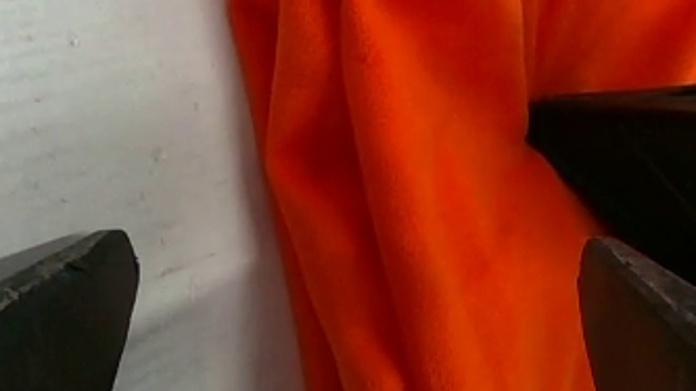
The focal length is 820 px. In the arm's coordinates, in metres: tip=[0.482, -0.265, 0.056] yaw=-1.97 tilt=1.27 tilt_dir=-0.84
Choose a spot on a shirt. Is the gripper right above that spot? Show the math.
Shirt: at (437, 130)
Where the gripper would land: (214, 257)
Offset right in the image ≈ 0.036 m
Offset up in the image ≈ 0.029 m
Image right, in the arm's axes = (cos(yaw), sin(yaw)) = (cos(-1.97), sin(-1.97)) = (-0.389, -0.921)
Image up, in the arm's axes = (-sin(yaw), cos(yaw)) = (0.921, -0.389)
Move = offset right × image right + offset up × image up = 0.036 × (-0.389, -0.921) + 0.029 × (0.921, -0.389) = (0.013, -0.044) m
New position = tip + move = (0.482, -0.265) + (0.013, -0.044) = (0.495, -0.309) m
Length of the move = √(0.013² + (-0.044)²) = 0.046 m
Lined up (within 0.02 m)? 0.046 ≥ 0.02, so no
